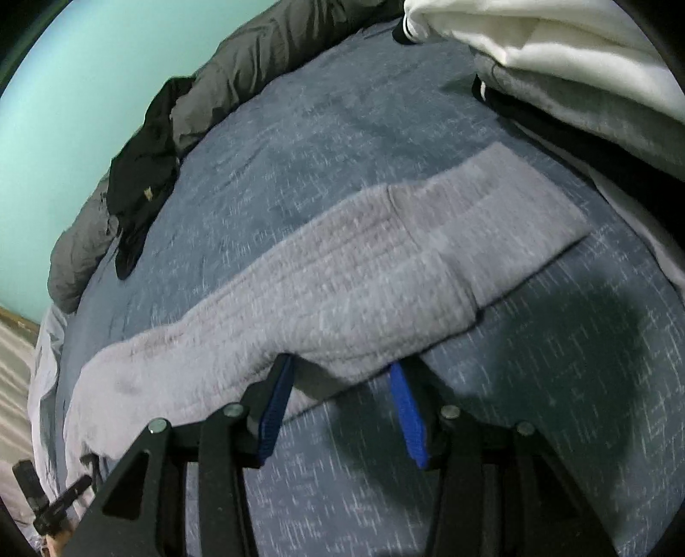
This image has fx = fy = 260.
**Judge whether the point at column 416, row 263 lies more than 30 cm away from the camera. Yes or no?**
No

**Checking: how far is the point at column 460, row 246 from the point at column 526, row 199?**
4.5 cm

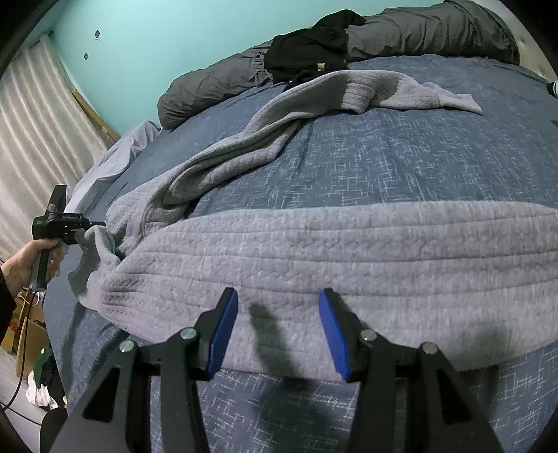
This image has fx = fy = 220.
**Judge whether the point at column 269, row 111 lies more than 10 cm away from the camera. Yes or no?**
Yes

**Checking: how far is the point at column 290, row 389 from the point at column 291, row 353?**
2.6 cm

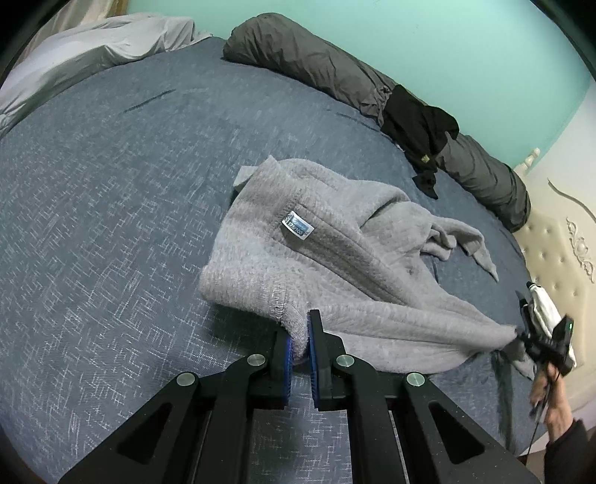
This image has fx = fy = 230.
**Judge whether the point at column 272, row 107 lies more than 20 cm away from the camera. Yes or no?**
Yes

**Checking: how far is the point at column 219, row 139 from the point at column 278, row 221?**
25.6 cm

